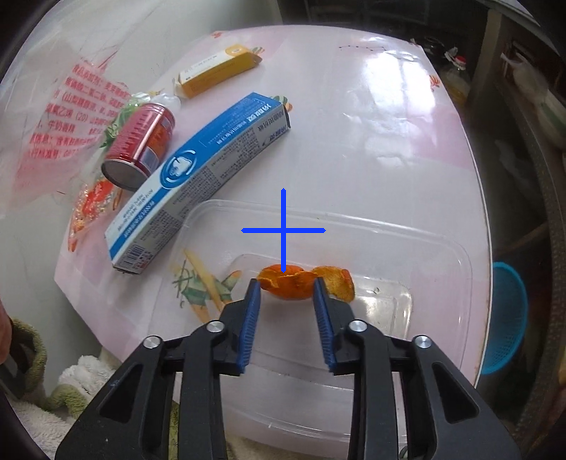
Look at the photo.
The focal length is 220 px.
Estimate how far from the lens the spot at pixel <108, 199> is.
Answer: 22 cm
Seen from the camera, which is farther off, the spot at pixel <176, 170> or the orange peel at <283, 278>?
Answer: The spot at pixel <176, 170>
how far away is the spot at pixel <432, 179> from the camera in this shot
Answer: 13 cm
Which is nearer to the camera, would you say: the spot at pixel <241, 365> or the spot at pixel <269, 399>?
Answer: The spot at pixel <241, 365>
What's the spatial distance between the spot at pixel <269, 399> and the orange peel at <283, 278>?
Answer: 9 cm
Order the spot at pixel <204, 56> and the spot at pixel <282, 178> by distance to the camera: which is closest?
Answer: The spot at pixel <282, 178>
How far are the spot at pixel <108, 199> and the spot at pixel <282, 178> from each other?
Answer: 26 cm
